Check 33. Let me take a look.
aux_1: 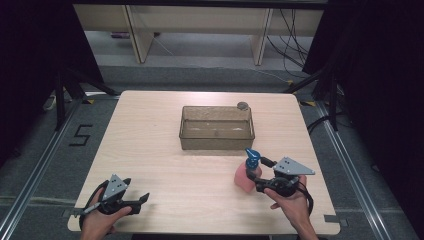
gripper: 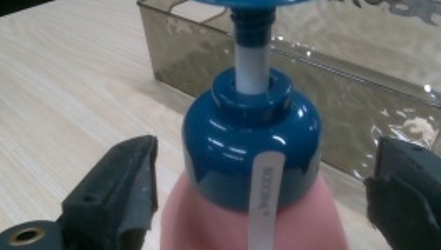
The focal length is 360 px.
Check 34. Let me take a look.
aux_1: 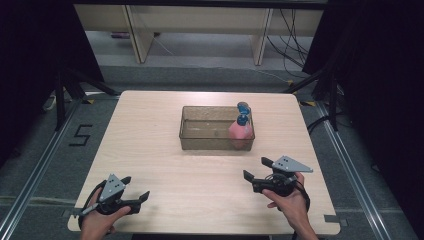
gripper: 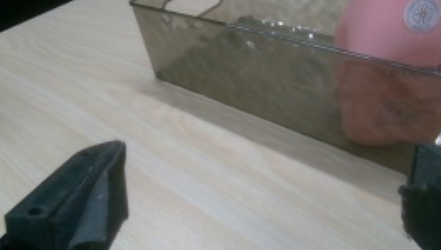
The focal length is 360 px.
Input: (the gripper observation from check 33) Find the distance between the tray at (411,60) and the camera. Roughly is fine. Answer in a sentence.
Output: That's 33 centimetres.
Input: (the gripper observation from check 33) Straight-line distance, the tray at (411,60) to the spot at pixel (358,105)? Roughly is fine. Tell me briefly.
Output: Just about 16 centimetres.
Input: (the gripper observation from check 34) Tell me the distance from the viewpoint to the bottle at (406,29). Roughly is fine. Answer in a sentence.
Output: That's 18 centimetres.
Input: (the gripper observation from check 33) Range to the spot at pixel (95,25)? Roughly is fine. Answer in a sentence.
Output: It's 48 centimetres away.
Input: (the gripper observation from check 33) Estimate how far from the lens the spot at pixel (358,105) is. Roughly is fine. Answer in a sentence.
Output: I'd estimate 21 centimetres.
